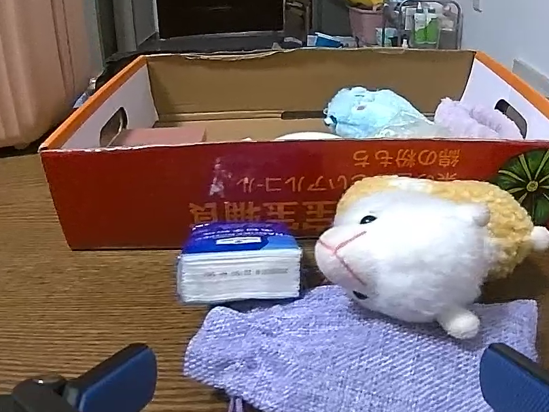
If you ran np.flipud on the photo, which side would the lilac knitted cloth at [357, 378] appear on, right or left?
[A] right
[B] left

[A] right

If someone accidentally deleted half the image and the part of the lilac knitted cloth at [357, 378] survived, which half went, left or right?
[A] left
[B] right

[A] left

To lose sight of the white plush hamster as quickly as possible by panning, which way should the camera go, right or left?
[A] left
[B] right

[A] left

